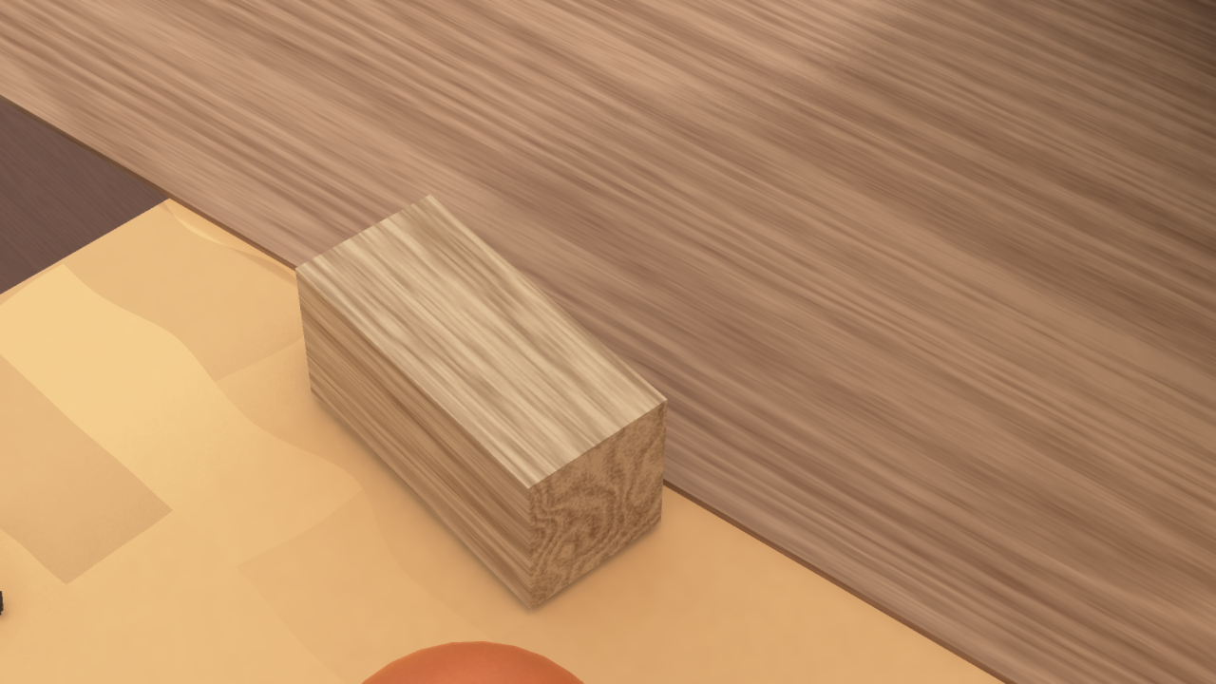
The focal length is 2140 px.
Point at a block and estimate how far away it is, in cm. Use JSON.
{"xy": [484, 398], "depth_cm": 40.0}
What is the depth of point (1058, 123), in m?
0.51
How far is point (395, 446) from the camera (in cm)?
42.7
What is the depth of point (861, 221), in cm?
48.8
